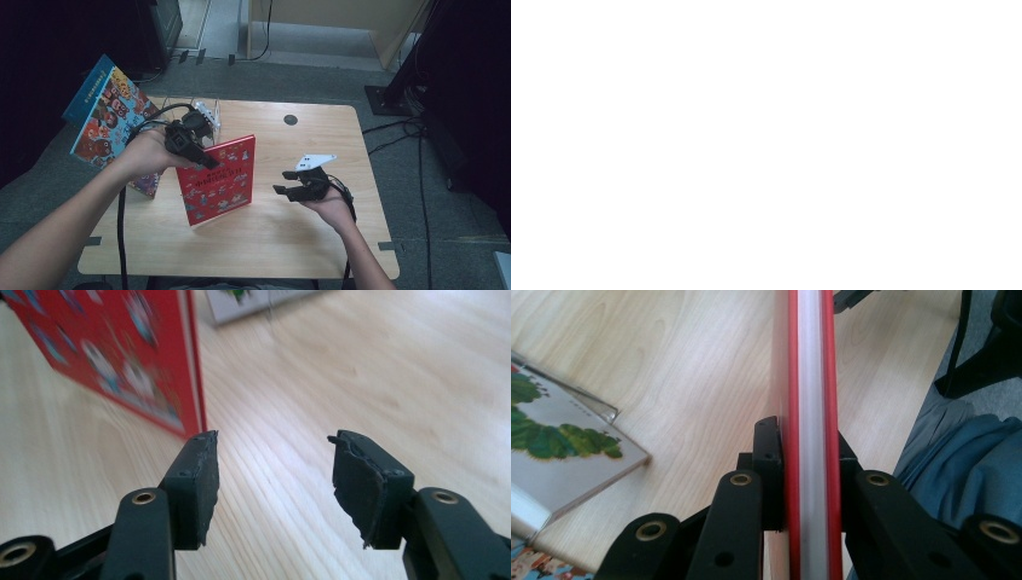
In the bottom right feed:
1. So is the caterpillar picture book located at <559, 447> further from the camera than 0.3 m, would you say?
no
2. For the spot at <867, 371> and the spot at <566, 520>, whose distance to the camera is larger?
the spot at <867, 371>
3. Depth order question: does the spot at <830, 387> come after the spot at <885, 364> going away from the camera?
no
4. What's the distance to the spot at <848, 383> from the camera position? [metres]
0.345 m
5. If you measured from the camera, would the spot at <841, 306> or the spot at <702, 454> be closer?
the spot at <841, 306>
